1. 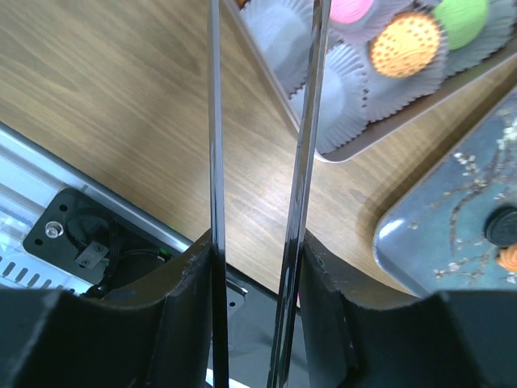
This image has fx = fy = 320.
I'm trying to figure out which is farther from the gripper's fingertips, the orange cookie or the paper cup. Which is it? the orange cookie
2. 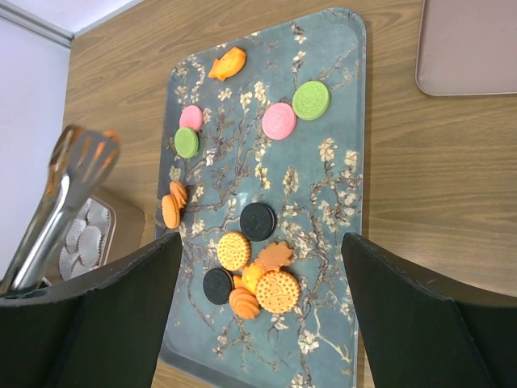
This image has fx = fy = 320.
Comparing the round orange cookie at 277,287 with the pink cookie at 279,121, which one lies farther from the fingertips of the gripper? the pink cookie
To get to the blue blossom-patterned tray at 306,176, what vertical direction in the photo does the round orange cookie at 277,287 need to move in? up
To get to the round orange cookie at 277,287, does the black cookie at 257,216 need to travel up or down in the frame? down
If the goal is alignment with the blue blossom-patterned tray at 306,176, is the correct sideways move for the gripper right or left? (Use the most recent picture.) right
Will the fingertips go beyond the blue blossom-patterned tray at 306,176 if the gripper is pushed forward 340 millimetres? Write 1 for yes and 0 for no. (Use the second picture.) 1
